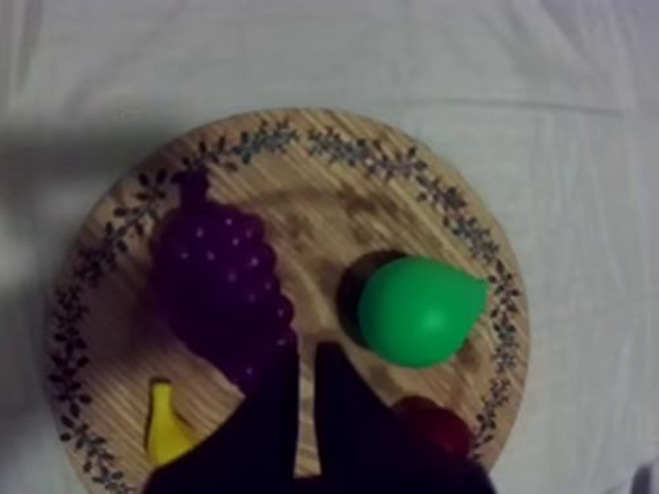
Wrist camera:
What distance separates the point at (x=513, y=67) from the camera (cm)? 36.8
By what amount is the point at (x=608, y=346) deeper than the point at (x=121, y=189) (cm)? 11.4
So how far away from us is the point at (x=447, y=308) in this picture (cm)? 27.8
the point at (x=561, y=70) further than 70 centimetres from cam no
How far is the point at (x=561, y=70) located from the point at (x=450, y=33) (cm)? 11.1
